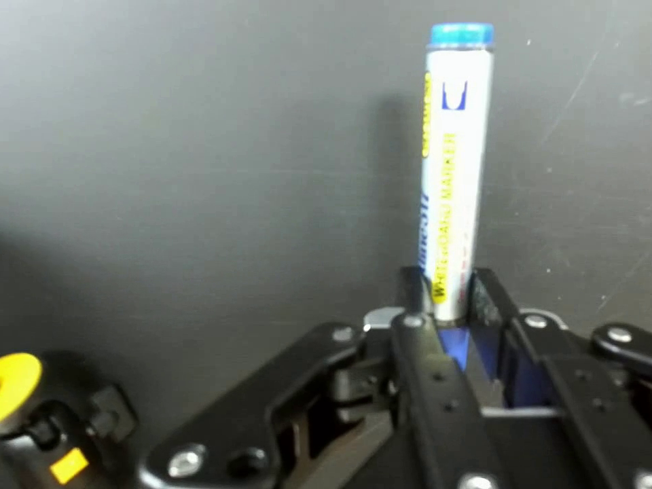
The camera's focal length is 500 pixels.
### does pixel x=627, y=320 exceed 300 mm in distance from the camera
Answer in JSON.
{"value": false}

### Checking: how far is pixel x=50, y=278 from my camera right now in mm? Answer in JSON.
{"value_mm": 214}

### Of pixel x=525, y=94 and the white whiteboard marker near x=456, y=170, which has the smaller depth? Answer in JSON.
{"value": "white whiteboard marker near x=456, y=170"}

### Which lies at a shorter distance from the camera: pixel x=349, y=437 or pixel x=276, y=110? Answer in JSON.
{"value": "pixel x=349, y=437"}

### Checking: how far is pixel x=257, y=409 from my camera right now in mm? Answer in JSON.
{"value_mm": 96}

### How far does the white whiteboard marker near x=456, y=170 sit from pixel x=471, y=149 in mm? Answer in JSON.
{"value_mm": 7}

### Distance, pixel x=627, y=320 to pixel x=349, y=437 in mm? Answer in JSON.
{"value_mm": 165}

